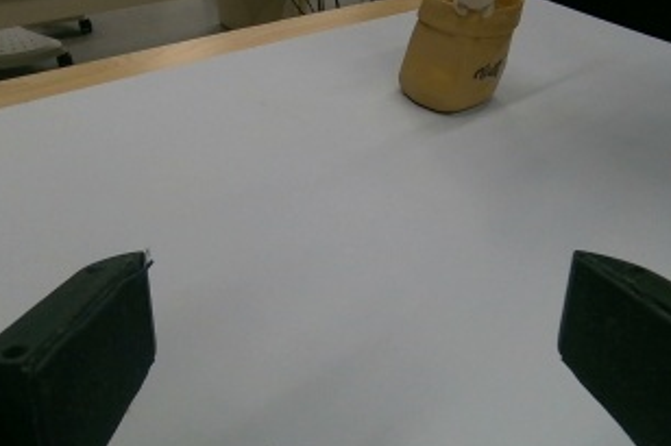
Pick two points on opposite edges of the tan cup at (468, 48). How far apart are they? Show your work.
True span ≈ 7.3 cm
Endpoints: (414, 31), (506, 60)
Span in pixels = √((506 − 414)² + (60 − 31)²) = 96 px
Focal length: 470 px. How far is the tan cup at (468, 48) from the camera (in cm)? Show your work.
Depth = focal length × true span ÷ span in pixels = 470 × 7.3 ÷ 96 = 35.7 cm
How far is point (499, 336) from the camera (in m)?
0.222
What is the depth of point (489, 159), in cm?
32.9
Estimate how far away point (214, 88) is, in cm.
38.8
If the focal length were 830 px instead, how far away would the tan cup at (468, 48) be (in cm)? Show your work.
Depth = focal length × true span ÷ span in pixels = 830 × 7.3 ÷ 96 = 63.1 cm
